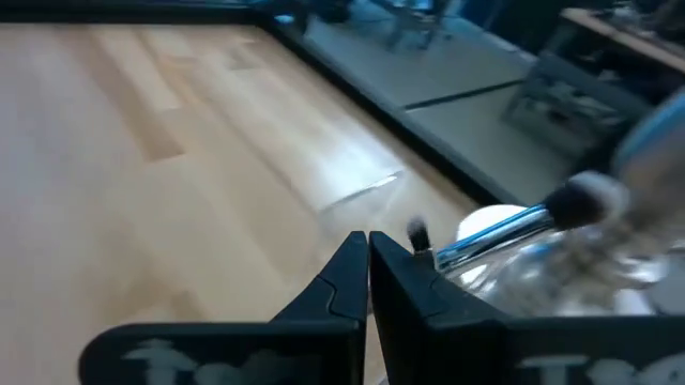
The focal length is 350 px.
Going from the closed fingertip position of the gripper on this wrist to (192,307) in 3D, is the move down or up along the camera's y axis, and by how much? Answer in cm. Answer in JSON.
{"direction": "down", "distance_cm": 3.9}

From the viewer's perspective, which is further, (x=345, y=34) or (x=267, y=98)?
(x=345, y=34)

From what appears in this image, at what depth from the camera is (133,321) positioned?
0.160m

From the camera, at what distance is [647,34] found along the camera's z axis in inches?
83.99

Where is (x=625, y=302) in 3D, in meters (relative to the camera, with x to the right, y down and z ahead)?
(0.162, 0.064, 0.194)

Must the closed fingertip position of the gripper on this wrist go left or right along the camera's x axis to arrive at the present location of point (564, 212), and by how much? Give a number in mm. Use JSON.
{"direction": "right", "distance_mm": 72}

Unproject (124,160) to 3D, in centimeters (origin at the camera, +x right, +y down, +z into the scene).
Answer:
(-13.8, -1.8, 22.1)

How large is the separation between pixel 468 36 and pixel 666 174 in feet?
15.409

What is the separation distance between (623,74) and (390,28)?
6.141 ft

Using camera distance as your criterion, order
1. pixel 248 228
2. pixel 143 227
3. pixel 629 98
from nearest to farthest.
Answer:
pixel 143 227, pixel 248 228, pixel 629 98

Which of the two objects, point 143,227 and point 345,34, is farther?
point 345,34

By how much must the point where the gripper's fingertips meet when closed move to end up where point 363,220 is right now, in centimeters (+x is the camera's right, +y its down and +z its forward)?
(0.6, 0.4, 13.9)

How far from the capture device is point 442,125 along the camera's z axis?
228.7 cm

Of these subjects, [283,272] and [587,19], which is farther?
[587,19]

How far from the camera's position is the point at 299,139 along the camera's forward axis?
11.61 inches

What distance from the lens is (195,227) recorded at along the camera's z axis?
0.202 m

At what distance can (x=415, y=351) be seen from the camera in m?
0.064

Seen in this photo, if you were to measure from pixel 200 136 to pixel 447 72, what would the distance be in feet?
10.358

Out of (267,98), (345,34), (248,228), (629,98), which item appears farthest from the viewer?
(345,34)

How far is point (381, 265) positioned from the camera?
0.084 metres

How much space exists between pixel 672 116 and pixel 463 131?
2.341 metres

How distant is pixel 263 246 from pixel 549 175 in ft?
8.078

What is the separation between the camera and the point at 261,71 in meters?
0.360

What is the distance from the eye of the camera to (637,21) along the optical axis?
2.227 meters

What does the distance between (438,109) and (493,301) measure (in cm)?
242.6

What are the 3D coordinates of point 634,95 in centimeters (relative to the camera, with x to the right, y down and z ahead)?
(170.8, -54.3, 199.4)

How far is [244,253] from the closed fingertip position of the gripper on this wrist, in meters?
0.113
